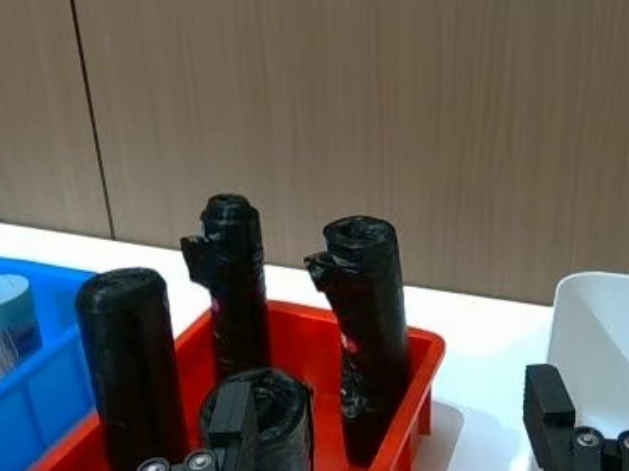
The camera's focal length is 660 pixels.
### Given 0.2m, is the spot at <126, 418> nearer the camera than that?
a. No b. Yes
a. No

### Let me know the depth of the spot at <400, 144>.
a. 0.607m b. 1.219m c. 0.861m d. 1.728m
a. 0.607m

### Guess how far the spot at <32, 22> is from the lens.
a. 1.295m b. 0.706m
b. 0.706m

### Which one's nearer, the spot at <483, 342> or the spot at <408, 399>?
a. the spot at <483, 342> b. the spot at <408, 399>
b. the spot at <408, 399>

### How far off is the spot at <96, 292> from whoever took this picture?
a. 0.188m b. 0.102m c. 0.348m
c. 0.348m

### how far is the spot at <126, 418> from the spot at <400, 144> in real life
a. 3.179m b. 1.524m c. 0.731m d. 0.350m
d. 0.350m

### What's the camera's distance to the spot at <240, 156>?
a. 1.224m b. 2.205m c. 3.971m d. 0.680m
d. 0.680m

